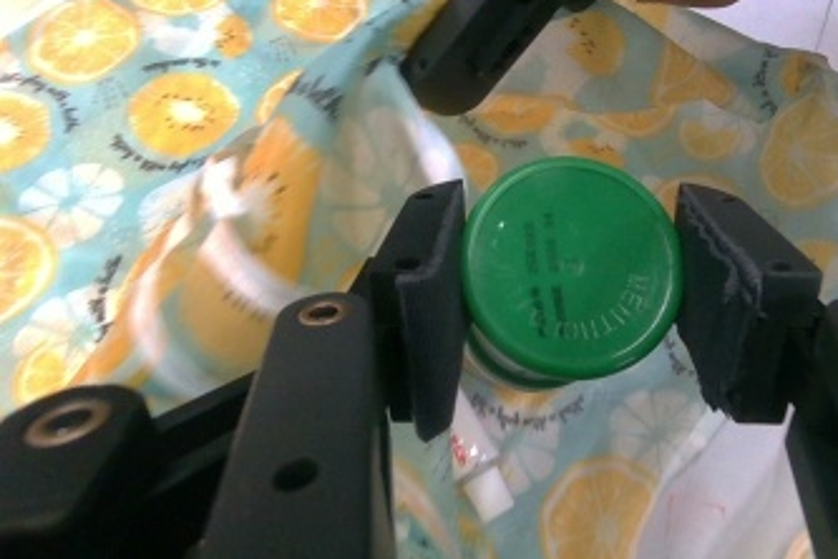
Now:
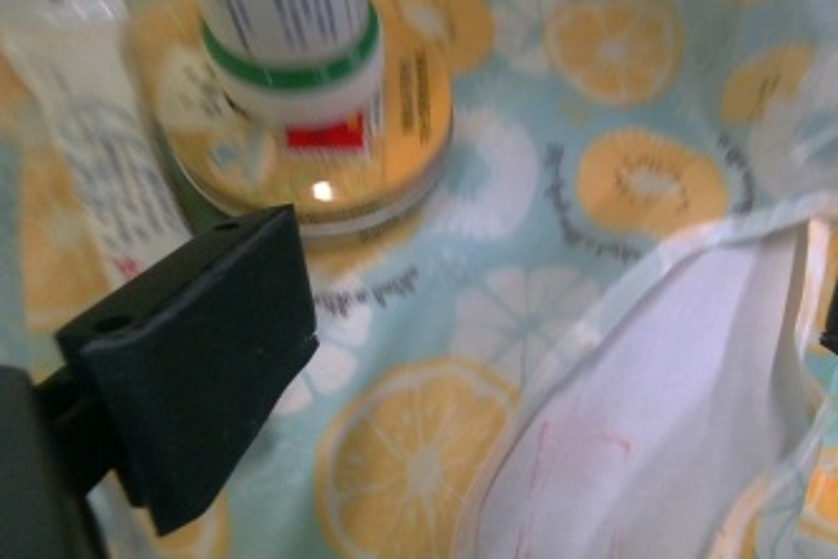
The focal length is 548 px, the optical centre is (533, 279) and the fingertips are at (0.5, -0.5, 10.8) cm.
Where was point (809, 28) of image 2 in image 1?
[833, 231]
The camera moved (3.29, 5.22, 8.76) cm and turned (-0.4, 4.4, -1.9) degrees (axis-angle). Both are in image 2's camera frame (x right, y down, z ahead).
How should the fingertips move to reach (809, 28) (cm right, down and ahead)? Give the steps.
In image 1: (833, 231)
Lens distortion: small
Corrected for the turn = (833, 231) rotated by (0.4, -4.4, 1.9) degrees = (782, 238)
Disparity in y = 238 - 28 = 210 px
Pixels from centre = 238 - 279 = -41 px
Depth = (focal length × move down - pixels from centre × move ahead) / disparity = (548 × 5.22 - (-41) × 8.76) / 210 = (2860.56 - (-359.16)) / 210 = 3219.72 / 210 = 15.3 cm
Right of the camera = (x - centre x) × depth / focal length = (809 - 533) × 15.3 / 548 = 7.7 cm
Down from the camera = (y - centre y) × depth / focal length = (28 - 279) × 15.3 / 548 = -7.0 cm
Offset = (right, down, depth) - fingertips = (7.7, -7.0, 15.3) - (0.5, -0.5, 10.8) = (7.2, -6.5, 4.5) cm
Is that point where the fingertips would close? no
